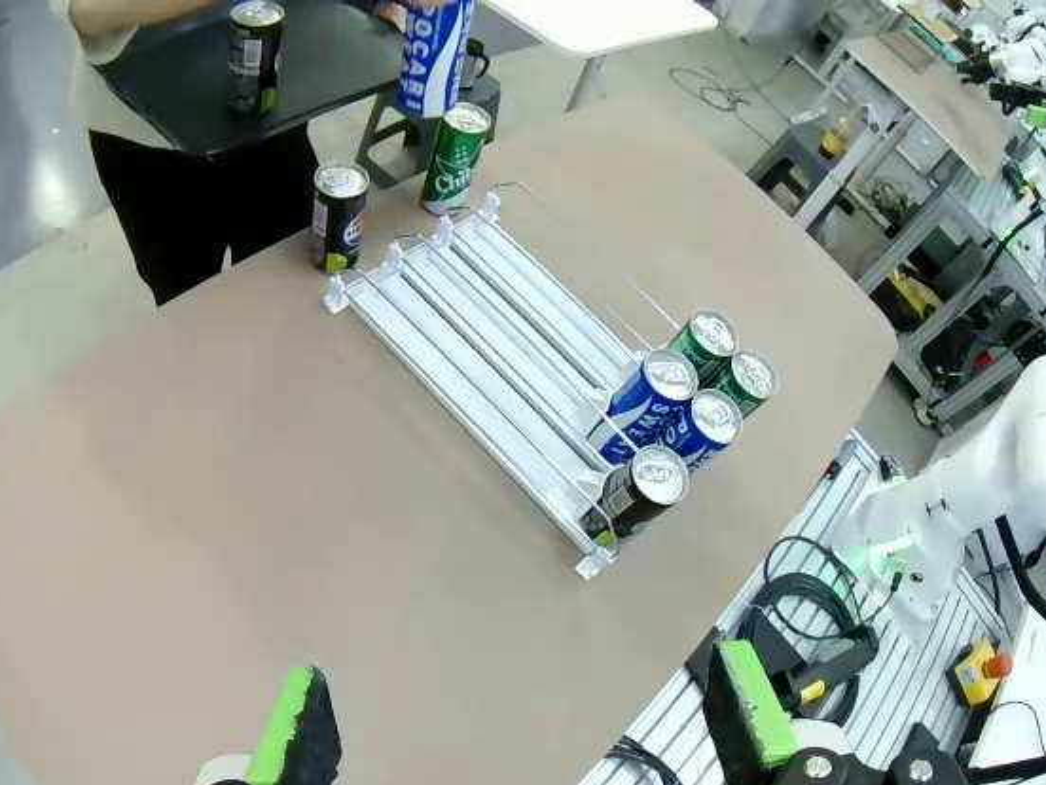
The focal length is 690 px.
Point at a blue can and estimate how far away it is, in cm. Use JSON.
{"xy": [662, 387], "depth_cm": 55.1}
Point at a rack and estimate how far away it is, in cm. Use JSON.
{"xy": [522, 361], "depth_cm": 69.6}
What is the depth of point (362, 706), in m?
0.529
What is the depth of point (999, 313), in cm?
202.8
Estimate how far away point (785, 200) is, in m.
2.264
